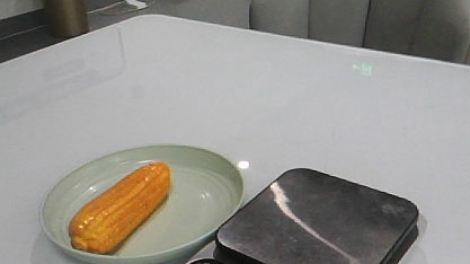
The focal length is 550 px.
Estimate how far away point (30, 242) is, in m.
0.536
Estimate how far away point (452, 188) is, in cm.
57.8
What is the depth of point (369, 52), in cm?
94.9
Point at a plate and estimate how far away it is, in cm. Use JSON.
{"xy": [205, 190], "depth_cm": 58.3}
